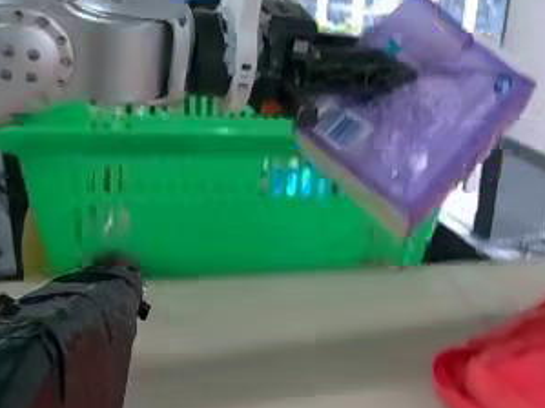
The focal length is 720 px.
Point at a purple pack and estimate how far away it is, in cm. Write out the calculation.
Location: (423, 106)
Endpoints: (345, 187), (475, 37)
Size in pixels = sqrt((475 - 345)^2 + (187 - 37)^2) = 198 px
Physical size: about 12.2 cm
Distance from the camera = focal length * physical size / size in pixels = 720 * 12.2 / 198 = 44.4 cm
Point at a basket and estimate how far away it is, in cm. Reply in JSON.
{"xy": [170, 184], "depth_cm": 58.6}
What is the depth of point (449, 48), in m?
0.435
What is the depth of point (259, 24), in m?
0.391
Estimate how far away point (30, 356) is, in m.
0.068
